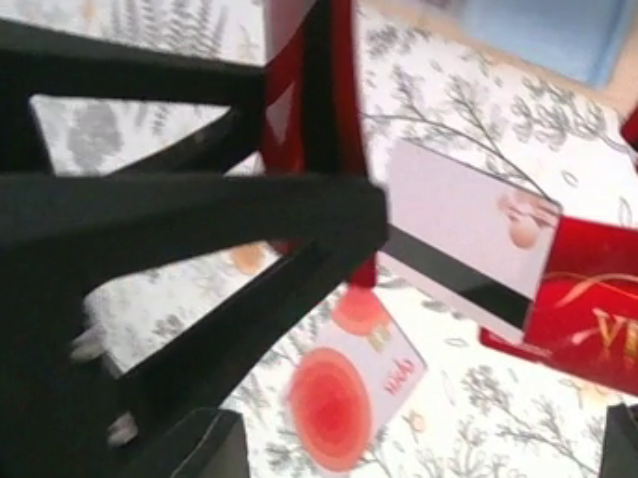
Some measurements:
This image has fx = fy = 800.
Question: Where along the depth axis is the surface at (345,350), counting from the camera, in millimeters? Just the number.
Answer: 360

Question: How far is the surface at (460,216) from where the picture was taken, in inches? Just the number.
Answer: 12.1

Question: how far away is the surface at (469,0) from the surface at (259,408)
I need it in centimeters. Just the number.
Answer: 22.6

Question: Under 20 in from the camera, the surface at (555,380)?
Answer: yes

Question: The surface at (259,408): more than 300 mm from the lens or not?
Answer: yes

